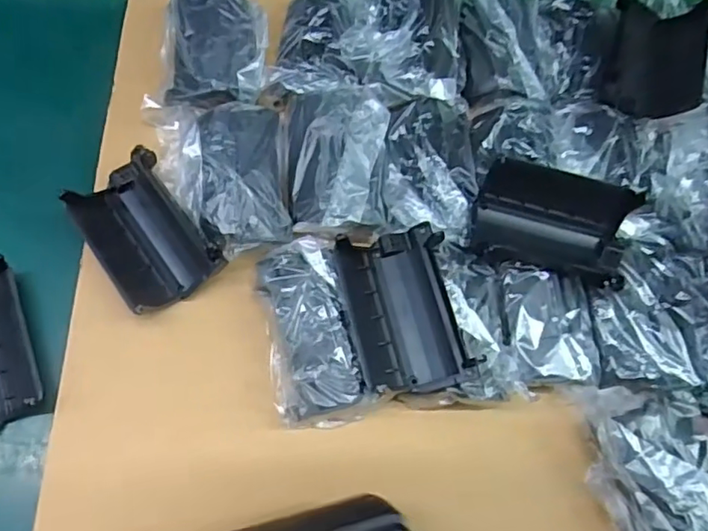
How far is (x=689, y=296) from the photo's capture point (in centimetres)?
29.3

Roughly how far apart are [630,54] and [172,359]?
0.952ft

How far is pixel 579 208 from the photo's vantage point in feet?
0.943

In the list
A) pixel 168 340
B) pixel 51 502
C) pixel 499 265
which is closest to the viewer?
pixel 51 502

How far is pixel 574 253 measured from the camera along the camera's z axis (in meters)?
0.285

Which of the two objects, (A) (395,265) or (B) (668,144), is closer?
(A) (395,265)

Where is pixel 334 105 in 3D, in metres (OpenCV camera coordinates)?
(-0.010, -0.078, 0.282)

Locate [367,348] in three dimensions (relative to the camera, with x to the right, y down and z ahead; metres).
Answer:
(0.005, 0.035, 0.246)

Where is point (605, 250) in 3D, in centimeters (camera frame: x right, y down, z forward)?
(11.6, -0.7, 28.6)

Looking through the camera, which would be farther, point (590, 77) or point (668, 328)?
point (590, 77)

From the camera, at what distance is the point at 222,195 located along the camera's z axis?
0.834 ft

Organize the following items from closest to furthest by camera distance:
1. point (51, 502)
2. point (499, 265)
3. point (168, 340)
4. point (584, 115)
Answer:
point (51, 502), point (168, 340), point (499, 265), point (584, 115)

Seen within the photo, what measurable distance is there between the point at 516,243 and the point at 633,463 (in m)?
0.105

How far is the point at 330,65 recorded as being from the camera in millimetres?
296

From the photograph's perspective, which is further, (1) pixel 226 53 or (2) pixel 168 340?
(1) pixel 226 53

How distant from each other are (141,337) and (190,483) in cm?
6.6

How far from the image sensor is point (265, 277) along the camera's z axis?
9.81 inches

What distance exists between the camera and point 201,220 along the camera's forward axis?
0.841ft

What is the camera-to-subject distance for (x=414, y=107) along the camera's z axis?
0.297 metres

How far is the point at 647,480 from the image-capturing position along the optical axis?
255 millimetres

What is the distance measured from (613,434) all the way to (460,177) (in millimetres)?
132

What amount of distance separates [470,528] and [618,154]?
0.198 metres

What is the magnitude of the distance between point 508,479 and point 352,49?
219mm
